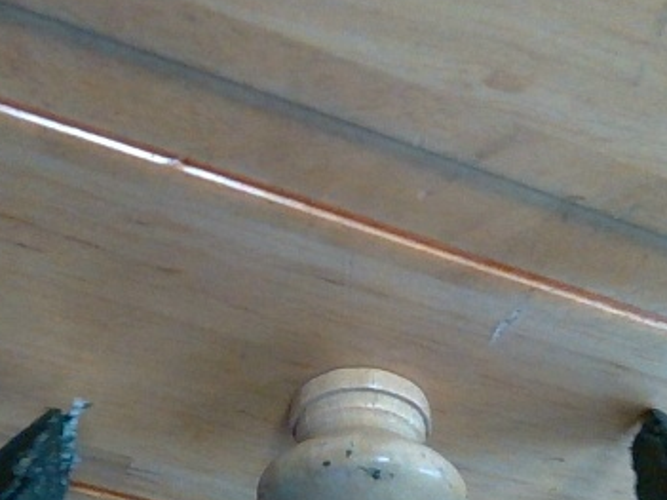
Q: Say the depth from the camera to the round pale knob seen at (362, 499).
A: Somewhere near 8.6 cm.
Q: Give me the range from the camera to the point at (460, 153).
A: It's 7.6 cm away.
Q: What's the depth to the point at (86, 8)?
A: Close to 6.6 cm.
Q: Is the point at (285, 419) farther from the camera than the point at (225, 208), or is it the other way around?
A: The point at (285, 419) is further.
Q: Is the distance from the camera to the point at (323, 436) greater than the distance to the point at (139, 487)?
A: no
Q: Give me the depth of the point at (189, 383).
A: Its depth is about 10.1 cm.
